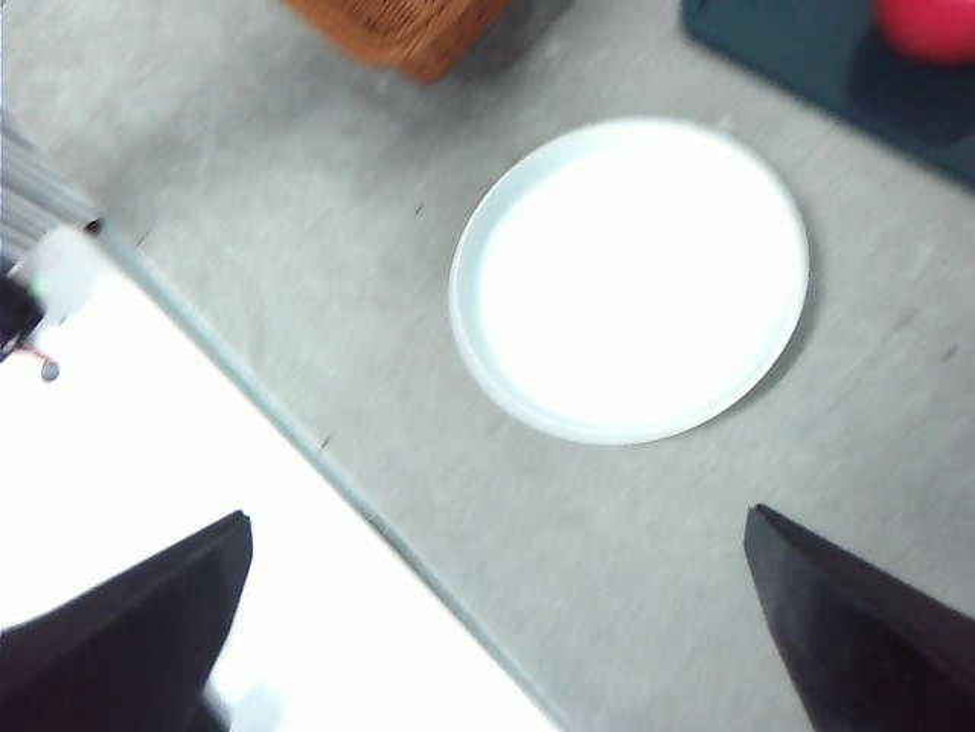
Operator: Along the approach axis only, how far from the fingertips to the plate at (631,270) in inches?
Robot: Around 10.5 inches.
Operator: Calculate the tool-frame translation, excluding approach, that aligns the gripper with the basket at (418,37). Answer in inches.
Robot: 1.8 inches left, 4.1 inches up.
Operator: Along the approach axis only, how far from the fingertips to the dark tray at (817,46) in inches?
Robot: Around 12.5 inches.
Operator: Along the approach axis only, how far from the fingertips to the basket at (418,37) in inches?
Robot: Around 12.8 inches.
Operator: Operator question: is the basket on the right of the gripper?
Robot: No.
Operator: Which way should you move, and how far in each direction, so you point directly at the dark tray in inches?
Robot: 6.9 inches right, 3.8 inches up.
